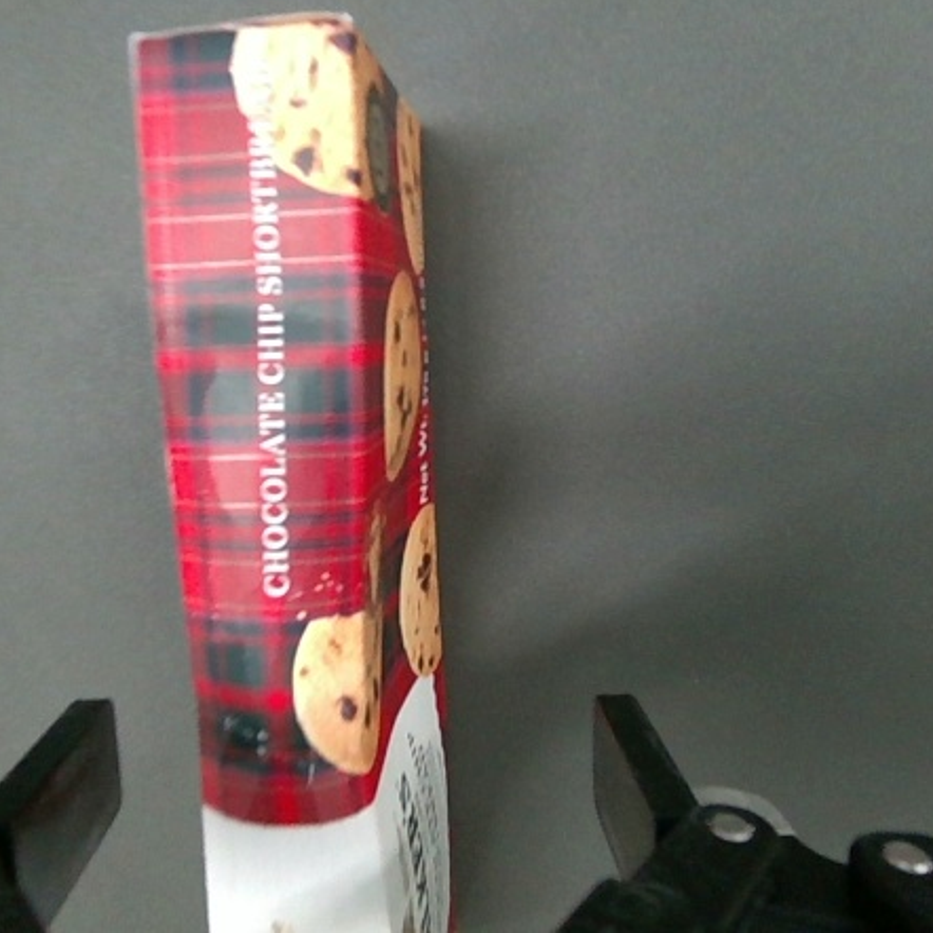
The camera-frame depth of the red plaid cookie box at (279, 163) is 13.9 centimeters.
